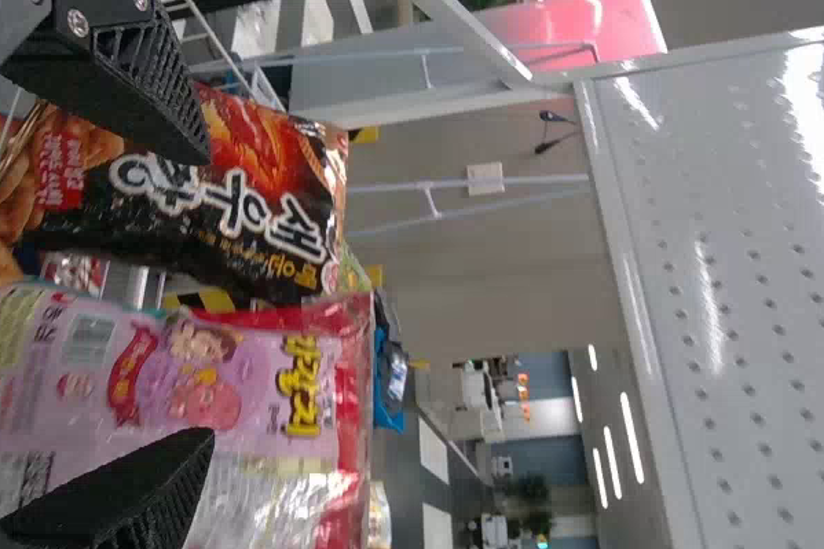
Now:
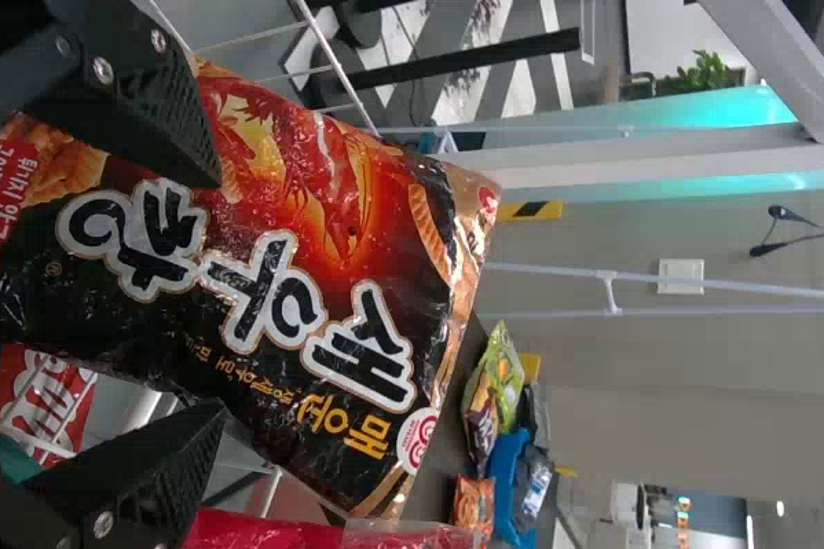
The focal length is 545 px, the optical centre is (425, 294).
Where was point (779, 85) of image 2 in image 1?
[485, 63]
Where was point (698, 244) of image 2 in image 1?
[494, 148]
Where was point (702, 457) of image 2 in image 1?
[522, 324]
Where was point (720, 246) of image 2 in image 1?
[510, 149]
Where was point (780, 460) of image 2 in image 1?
[576, 312]
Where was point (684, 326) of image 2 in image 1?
[492, 219]
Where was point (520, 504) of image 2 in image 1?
[386, 391]
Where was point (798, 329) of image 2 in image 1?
[574, 207]
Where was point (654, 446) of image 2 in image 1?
[485, 323]
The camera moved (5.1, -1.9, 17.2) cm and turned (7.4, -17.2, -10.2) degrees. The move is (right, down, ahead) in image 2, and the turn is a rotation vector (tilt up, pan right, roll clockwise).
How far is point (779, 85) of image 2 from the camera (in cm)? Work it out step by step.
Match in image 1: (485, 63)
Lens distortion: small
Corrected for the turn = (485, 63) rotated by (-7.4, 17.2, 10.2) degrees = (691, 155)
Shift in x = 691 - 779 = -88 px
Pixels from centre = 691 - 425 = 266 px
Depth = (focal length * move right - pixels from centre * move ahead) / shift = (545 * 5.1 - 266 * 17.2) / (-88) = (2779.5 - 4575.2) / (-88) = -1795.7 / (-88) = 20.4 cm
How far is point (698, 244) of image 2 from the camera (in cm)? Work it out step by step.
Match in image 1: (494, 148)
Lens distortion: small
Corrected for the turn = (494, 148) rotated by (-7.4, 17.2, 10.2) degrees = (689, 242)
Shift in x = 689 - 698 = -9 px, too small to triangulate
Depth by eye: about 155.9 cm
